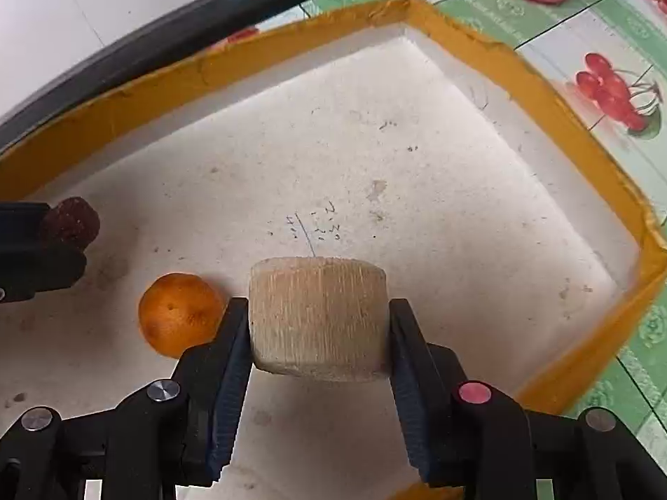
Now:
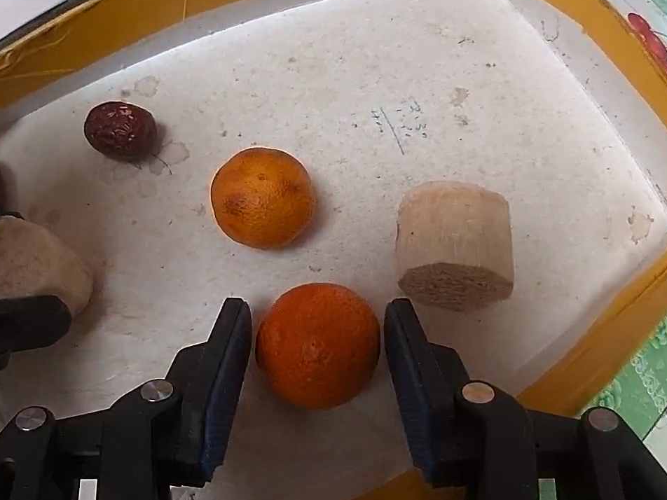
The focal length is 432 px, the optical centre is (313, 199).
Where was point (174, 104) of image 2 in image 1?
[114, 221]
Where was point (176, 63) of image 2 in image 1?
[115, 179]
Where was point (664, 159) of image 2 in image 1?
[600, 230]
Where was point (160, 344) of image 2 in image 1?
hidden
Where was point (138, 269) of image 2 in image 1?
[94, 370]
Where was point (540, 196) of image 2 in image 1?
[455, 287]
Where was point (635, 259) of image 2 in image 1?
[564, 338]
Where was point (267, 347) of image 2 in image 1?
hidden
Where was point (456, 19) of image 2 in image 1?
[380, 101]
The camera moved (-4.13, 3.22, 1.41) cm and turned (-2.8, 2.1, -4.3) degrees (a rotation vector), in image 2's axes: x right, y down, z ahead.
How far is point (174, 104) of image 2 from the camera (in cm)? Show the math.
Match in image 1: (114, 221)
Lens distortion: too large to triangulate
Depth ≈ 16.5 cm
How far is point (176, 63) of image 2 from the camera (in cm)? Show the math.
Match in image 1: (115, 179)
Lens distortion: too large to triangulate
Depth ≈ 17.3 cm
